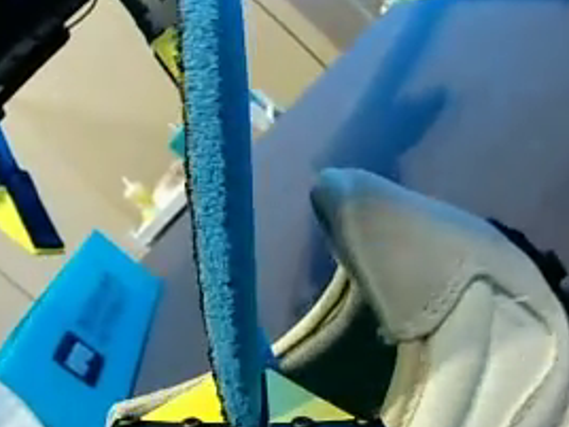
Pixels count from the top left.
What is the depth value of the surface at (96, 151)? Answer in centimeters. I'd estimate 248.6 cm.
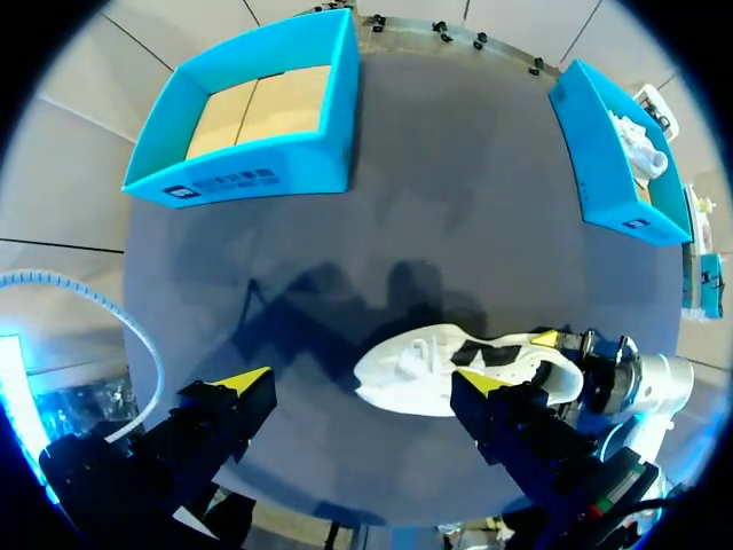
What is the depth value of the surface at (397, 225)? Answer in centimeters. I'd estimate 31.8 cm.
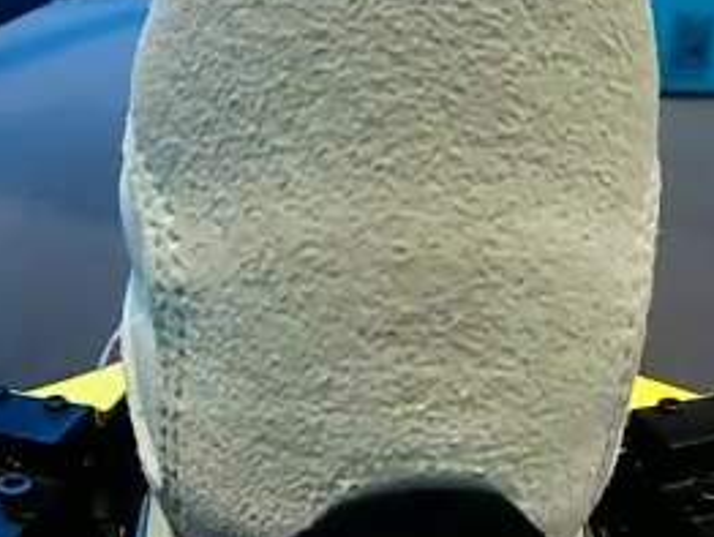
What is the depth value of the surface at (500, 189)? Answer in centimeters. I'd estimate 6.1 cm.
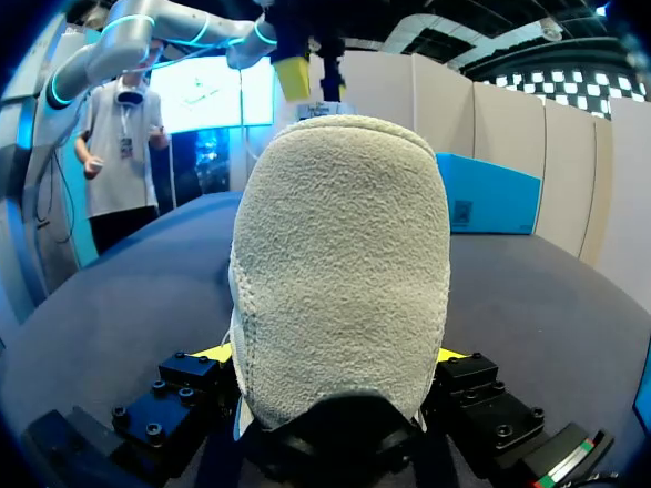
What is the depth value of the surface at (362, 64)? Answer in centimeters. I'd estimate 150.8 cm.
